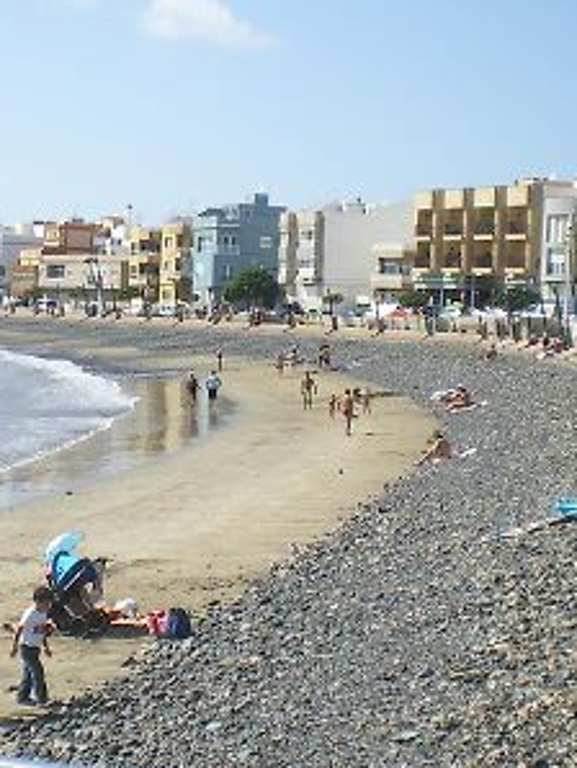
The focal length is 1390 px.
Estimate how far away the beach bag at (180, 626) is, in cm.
1269.5
